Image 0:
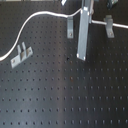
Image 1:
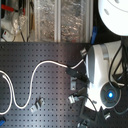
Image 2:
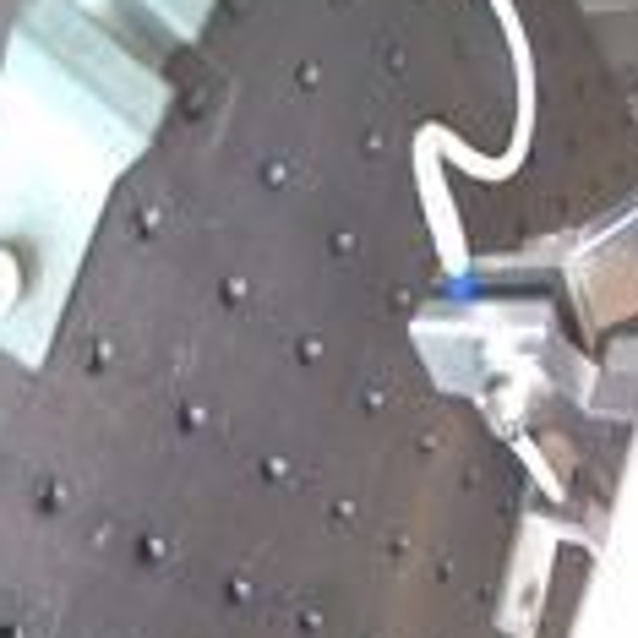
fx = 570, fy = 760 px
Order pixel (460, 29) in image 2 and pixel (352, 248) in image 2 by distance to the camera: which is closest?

pixel (352, 248) in image 2

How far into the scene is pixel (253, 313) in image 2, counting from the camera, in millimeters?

138 millimeters

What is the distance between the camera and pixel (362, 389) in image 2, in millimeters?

159 millimeters

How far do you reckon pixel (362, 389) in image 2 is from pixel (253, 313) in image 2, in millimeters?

38 millimeters

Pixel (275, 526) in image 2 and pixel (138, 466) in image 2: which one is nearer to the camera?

pixel (138, 466) in image 2

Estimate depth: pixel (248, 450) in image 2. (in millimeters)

137 millimeters

